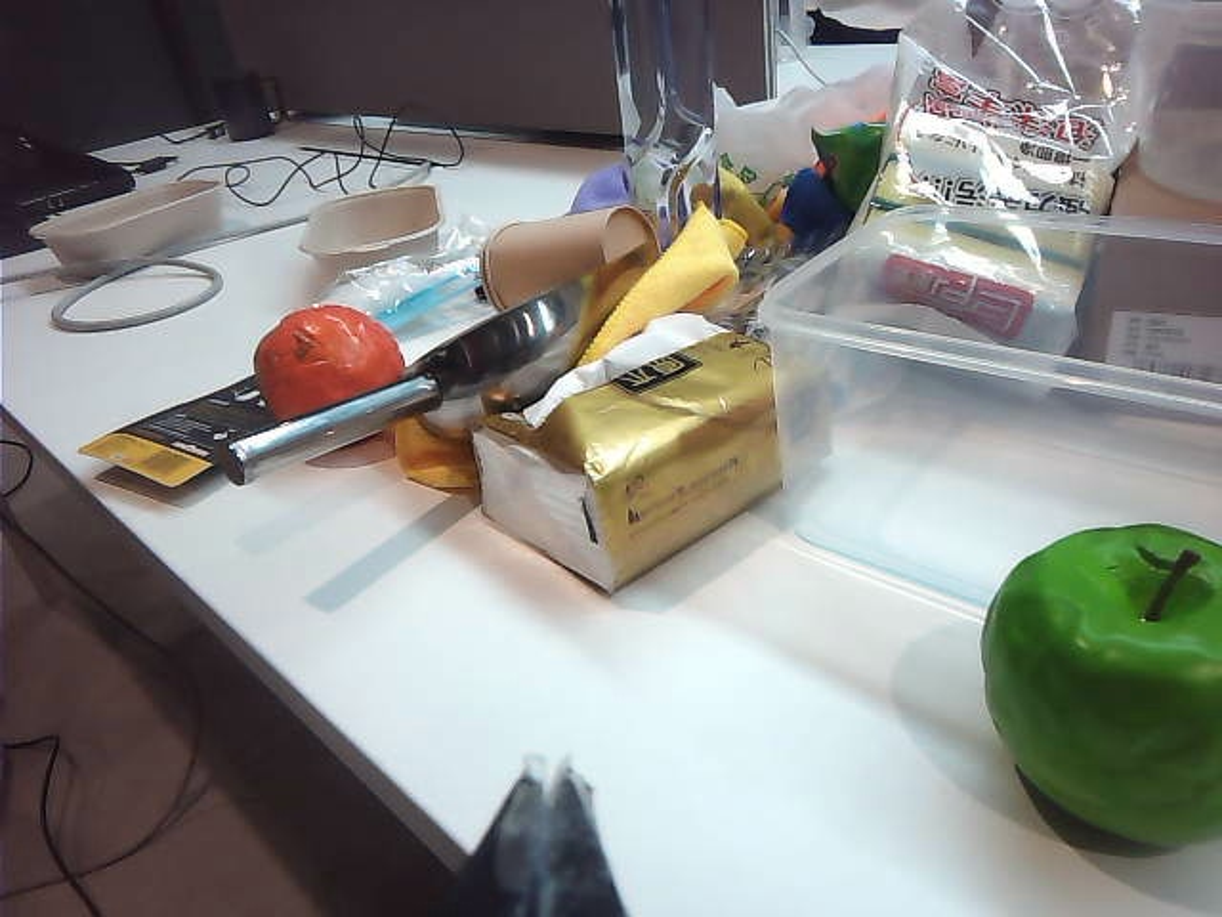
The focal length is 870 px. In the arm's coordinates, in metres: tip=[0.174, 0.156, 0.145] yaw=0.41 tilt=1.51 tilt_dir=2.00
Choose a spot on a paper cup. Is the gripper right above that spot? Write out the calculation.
Paper cup: pixel (564, 249)
Spot straight below the gripper: below the picture
Gap right in the picture ≈ -0.034 m
Gap up in the picture ≈ 0.446 m
Picture right, in the arm's axes = (cos(yaw), sin(yaw)) = (cos(0.41), sin(0.41)) = (0.917, 0.399)
Picture up, in the arm's axes = (-sin(yaw), cos(yaw)) = (-0.399, 0.917)
Move = gap right × picture right + gap up × picture up = -0.034 × (0.917, 0.399) + 0.446 × (-0.399, 0.917) = (-0.209, 0.395) m
Target = tip + move = (0.174, 0.156) + (-0.209, 0.395) = (-0.035, 0.551) m
Length of the move = √((-0.209)² + 0.395²) = 0.447 m
Lined up (within 0.02 m)? 0.447 ≥ 0.02, so no
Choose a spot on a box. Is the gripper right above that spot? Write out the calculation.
Box: pixel (993, 363)
Spot straight below the gripper: below the picture
Gap right in the picture ≈ 0.119 m
Gap up in the picture ≈ 0.171 m
Picture right, in the arm's axes = (cos(yaw), sin(yaw)) = (cos(0.41), sin(0.41)) = (0.917, 0.399)
Picture up, in the arm's axes = (-sin(yaw), cos(yaw)) = (-0.399, 0.917)
Move = gap right × picture right + gap up × picture up = 0.119 × (0.917, 0.399) + 0.171 × (-0.399, 0.917) = (0.041, 0.204) m
Target = tip + move = (0.174, 0.156) + (0.041, 0.204) = (0.215, 0.360) m
Length of the move = √(0.041² + 0.204²) = 0.208 m
Lined up (within 0.02 m)? 0.208 ≥ 0.02, so no
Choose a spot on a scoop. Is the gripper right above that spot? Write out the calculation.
Scoop: pixel (440, 373)
Spot straight below the gripper: below the picture
Gap right in the picture ≈ -0.087 m
Gap up in the picture ≈ 0.303 m
Picture right, in the arm's axes = (cos(yaw), sin(yaw)) = (cos(0.41), sin(0.41)) = (0.917, 0.399)
Picture up, in the arm's axes = (-sin(yaw), cos(yaw)) = (-0.399, 0.917)
Move = gap right × picture right + gap up × picture up = -0.087 × (0.917, 0.399) + 0.303 × (-0.399, 0.917) = (-0.201, 0.243) m
Target = tip + move = (0.174, 0.156) + (-0.201, 0.243) = (-0.027, 0.399) m
Length of the move = √((-0.201)² + 0.243²) = 0.315 m
Lined up (within 0.02 m)? 0.315 ≥ 0.02, so no
